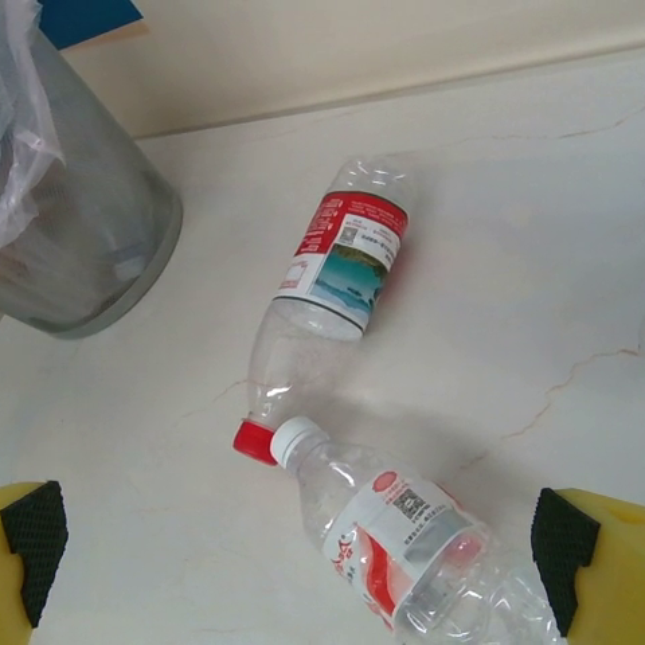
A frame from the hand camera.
The gap between the jaw tips and the red label at pixel (337, 204) is about 30 centimeters.
Measured along the approach axis, the fingertips are short of the white cap by 18 centimeters.
